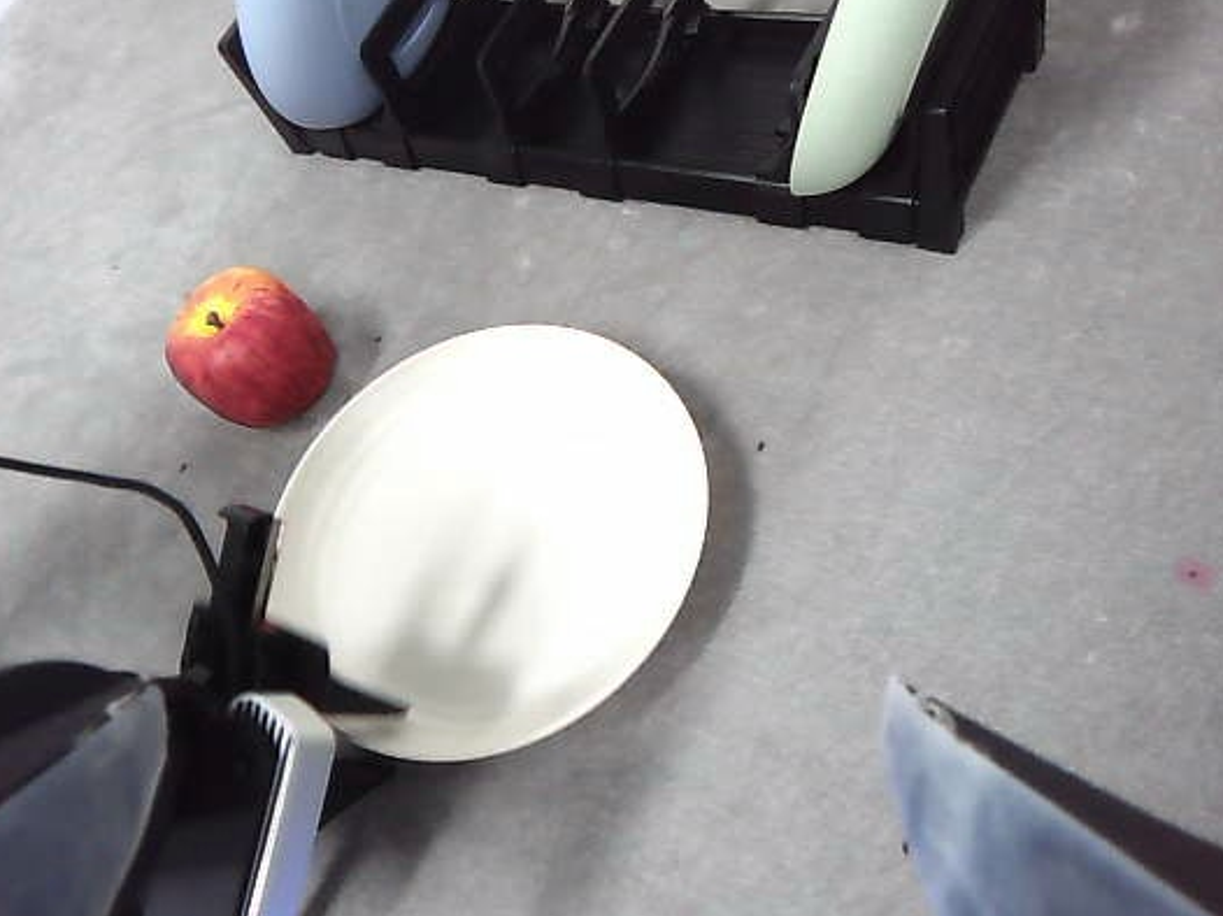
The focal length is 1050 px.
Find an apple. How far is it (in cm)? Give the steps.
Position in the image: (254, 345)
Edge pixels: (191, 292), (307, 409)
Span in pixels = √((307 − 191)² + (409 − 292)²) = 165 px
True span ≈ 7.7 cm
Depth = focal length × true span ÷ span in pixels = 1050 × 7.7 ÷ 165 = 49.0 cm
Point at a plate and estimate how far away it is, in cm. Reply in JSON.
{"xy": [510, 510], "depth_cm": 46.2}
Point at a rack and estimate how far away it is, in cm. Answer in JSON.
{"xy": [717, 145], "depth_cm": 50.8}
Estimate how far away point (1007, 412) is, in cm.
40.1
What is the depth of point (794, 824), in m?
0.361
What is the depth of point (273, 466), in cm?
52.4
